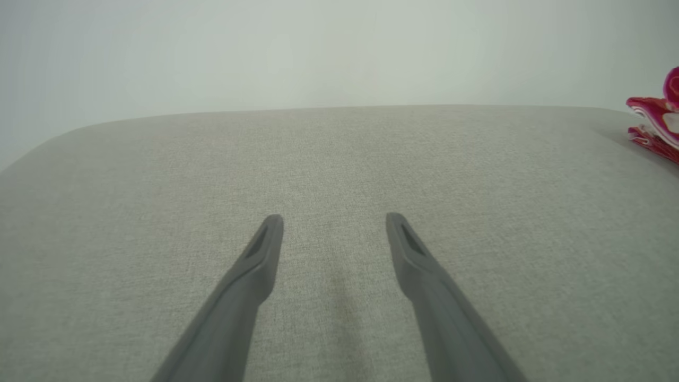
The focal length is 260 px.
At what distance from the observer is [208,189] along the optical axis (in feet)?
0.723

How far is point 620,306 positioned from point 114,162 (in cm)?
43.7

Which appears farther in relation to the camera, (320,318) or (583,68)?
(583,68)

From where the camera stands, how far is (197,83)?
49.0 centimetres

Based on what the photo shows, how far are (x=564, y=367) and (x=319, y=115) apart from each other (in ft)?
1.098

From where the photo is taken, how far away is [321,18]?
1.481 feet

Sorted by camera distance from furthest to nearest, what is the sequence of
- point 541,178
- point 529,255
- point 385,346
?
1. point 541,178
2. point 529,255
3. point 385,346

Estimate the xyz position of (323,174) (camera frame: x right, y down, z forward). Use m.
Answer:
(-0.015, -0.026, 0.244)

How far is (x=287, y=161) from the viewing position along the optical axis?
0.259 meters

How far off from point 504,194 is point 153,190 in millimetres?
310

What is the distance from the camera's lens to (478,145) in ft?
0.981

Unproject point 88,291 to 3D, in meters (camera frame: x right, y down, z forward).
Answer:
(-0.152, 0.054, 0.148)

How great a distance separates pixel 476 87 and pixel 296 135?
0.484 meters

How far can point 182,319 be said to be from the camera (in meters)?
0.140

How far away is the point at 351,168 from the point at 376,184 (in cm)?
3.2

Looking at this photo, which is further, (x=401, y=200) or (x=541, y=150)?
(x=541, y=150)

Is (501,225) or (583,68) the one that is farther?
(583,68)

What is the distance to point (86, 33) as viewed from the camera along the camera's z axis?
0.408 meters

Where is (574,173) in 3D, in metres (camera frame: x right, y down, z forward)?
(0.247, -0.030, 0.261)

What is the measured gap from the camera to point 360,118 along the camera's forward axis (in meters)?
0.347

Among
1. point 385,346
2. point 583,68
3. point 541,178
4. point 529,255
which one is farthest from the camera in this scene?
point 583,68

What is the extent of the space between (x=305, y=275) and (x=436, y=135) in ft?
0.802

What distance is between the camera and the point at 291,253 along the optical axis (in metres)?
0.175
